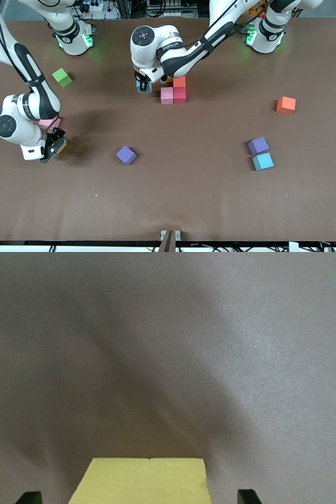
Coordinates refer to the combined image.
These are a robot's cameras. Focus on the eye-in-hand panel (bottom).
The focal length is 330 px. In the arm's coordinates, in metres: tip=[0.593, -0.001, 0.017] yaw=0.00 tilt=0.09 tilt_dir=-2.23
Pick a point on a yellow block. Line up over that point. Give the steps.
Yellow block: at (139, 497)
Spot straight below the gripper: (140, 495)
Offset right in the image ≈ 0.002 m
Offset up in the image ≈ 0.009 m
Image right, in the arm's axes = (cos(yaw), sin(yaw)) = (cos(0.00), sin(0.00)) = (1.000, 0.000)
Image up, in the arm's axes = (-sin(yaw), cos(yaw)) = (0.000, 1.000)
Move = offset right × image right + offset up × image up = 0.002 × (1.000, 0.000) + 0.009 × (0.000, 1.000) = (0.002, 0.009) m
New position = tip + move = (0.593, -0.001) + (0.002, 0.009) = (0.595, 0.008) m
Distance to move = √(0.002² + 0.009²) = 0.009 m
Lined up to begin with (within 0.02 m)? 0.009 < 0.02, so yes
